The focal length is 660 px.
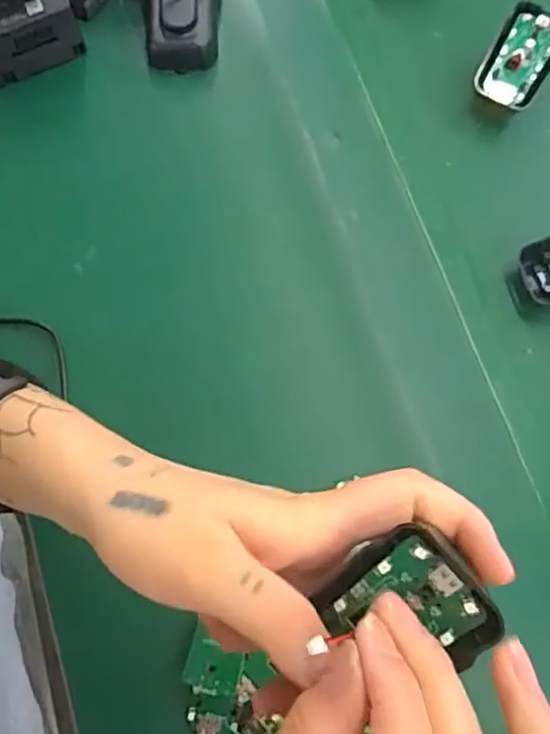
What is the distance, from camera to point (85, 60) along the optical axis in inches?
19.03

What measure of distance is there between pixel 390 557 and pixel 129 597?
23.2 centimetres

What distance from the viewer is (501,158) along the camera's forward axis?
477 mm

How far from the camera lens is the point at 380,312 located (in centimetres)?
44.2

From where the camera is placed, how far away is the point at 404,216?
453mm

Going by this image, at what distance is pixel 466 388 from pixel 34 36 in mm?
376

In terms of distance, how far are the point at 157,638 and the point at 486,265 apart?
31.9 centimetres

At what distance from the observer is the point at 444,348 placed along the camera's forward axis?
432mm

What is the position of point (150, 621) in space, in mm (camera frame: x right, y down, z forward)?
(-74, 150, 381)

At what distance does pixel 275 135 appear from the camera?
0.47 metres

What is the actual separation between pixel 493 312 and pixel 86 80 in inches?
13.17

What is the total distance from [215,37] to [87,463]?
0.37 meters

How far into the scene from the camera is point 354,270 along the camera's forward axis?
0.45m

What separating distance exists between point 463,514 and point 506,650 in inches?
1.79

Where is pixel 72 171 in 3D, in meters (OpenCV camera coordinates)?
(-0.143, -0.138, 0.462)

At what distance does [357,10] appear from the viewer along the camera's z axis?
1.680 feet

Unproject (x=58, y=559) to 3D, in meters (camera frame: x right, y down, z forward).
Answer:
(-0.134, 0.119, 0.398)

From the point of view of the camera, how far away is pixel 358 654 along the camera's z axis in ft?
0.60
